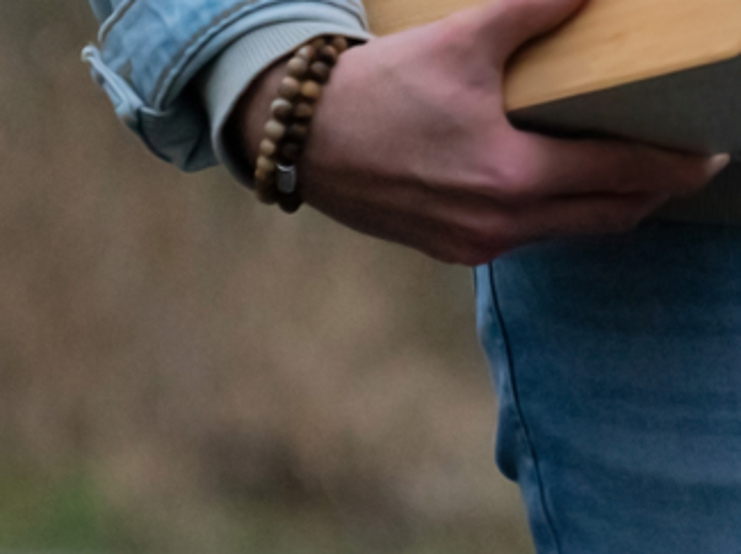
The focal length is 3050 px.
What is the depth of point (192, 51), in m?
1.27
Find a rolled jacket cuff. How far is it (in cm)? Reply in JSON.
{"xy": [210, 23], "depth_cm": 126.0}
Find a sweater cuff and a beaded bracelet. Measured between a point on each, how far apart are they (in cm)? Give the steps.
Sweater cuff: pixel (256, 62), depth ≈ 125.0 cm
Beaded bracelet: pixel (295, 119), depth ≈ 123.7 cm
Gap across the image ≈ 2.9 cm
Depth gap = 125.0 - 123.7 = 1.3 cm
Straight-line distance = √(gap across the image² + depth gap²) = √(2.9² + 1.3²) = 3.2 cm
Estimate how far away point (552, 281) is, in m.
1.39
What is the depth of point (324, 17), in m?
1.26
